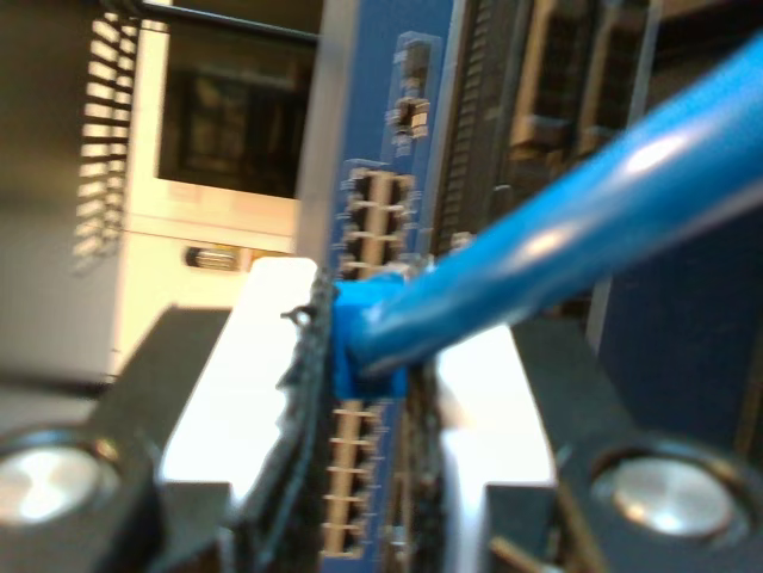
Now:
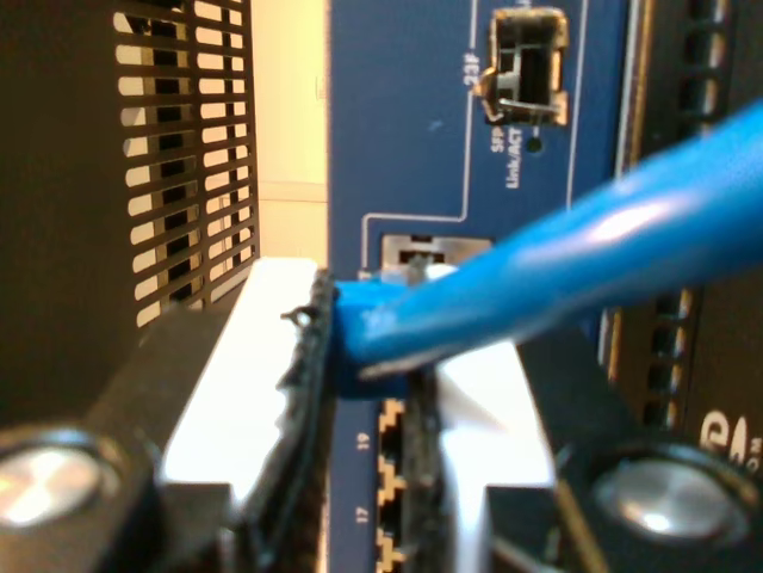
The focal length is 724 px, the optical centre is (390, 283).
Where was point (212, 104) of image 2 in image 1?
[119, 112]
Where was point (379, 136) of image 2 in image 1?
[360, 131]
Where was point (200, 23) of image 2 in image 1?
[123, 54]
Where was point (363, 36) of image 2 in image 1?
[360, 97]
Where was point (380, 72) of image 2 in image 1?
[364, 110]
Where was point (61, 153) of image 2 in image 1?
[70, 127]
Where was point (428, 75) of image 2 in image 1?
[380, 113]
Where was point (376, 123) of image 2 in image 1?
[360, 127]
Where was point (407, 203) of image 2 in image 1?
[367, 156]
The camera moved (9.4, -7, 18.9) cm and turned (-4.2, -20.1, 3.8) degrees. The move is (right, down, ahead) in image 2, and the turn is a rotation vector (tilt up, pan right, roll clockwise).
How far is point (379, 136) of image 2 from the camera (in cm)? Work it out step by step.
Same point in image 1: (360, 131)
Lens distortion: small
Corrected for the turn = (360, 131) rotated by (4.2, 20.1, -3.8) degrees = (610, 59)
Disparity in x = 610 − 379 = 231 px
Pixels from centre = 610 − 390 = 220 px
Depth = (focal length × move right − pixels from centre × move ahead) / disparity = (724 × 9.4 − 220 × 18.9) / 231 = (6805.6 − 4158) / 231 = 2647.6 / 231 = 11.5 cm
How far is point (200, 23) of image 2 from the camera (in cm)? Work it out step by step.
Same point in image 1: (123, 54)
Lens distortion: small
Corrected for the turn = (123, 54) rotated by (4.2, 20.1, -3.8) degrees = (370, 21)
Disparity in x = 370 − 200 = 170 px
Pixels from centre = 370 − 390 = -20 px
Depth = (focal length × move right − pixels from centre × move ahead) / disparity = (724 × 9.4 − (-20) × 18.9) / 170 = (6805.6 − (-378)) / 170 = 7183.6 / 170 = 42.3 cm
